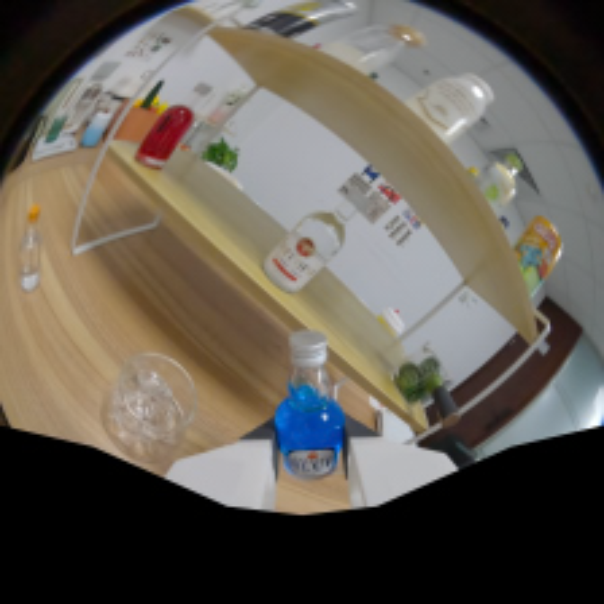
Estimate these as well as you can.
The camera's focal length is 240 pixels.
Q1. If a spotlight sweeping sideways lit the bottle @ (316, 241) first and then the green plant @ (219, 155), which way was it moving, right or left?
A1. left

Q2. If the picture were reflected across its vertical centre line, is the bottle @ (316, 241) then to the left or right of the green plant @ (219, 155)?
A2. left

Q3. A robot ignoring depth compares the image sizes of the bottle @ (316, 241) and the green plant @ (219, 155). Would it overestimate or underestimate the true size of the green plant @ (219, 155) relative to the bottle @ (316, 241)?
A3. underestimate

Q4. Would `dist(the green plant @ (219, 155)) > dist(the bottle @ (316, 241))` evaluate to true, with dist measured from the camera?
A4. yes

